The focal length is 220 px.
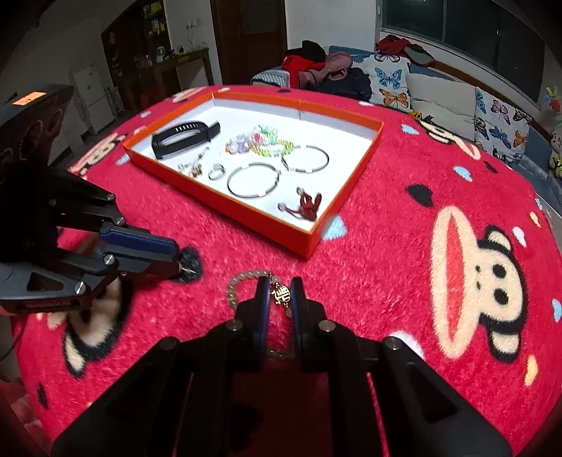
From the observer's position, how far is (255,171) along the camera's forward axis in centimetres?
20.4

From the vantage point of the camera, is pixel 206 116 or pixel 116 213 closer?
pixel 116 213

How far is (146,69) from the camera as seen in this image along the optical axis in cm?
137.6

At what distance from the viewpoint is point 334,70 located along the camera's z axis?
1.118m

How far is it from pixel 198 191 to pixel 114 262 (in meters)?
0.090

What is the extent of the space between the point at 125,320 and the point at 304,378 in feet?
0.426

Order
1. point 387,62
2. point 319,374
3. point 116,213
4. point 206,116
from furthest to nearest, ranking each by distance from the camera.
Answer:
point 387,62 → point 206,116 → point 116,213 → point 319,374

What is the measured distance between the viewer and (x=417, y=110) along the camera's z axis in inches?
43.78

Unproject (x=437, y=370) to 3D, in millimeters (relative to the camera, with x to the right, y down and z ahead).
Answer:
(101, 91, 89)

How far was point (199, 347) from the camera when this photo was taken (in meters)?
0.069

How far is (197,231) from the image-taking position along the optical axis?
0.167m

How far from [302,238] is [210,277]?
71 millimetres

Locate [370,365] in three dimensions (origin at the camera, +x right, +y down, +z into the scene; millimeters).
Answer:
(32, 49, 62)

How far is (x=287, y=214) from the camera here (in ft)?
0.550

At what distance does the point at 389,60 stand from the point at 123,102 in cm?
456.6

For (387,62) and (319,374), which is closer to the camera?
(319,374)

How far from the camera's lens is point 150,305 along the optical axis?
0.126 metres

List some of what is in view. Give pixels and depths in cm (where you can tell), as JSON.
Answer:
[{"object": "orange tray", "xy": [246, 214], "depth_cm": 14.5}, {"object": "gold charm", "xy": [281, 293], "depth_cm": 13.4}, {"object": "black wristband", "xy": [182, 139]}, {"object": "red plush cloth", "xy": [386, 263], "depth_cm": 14.3}, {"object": "red charm", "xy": [309, 205], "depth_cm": 16.2}, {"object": "ring", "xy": [216, 173]}]
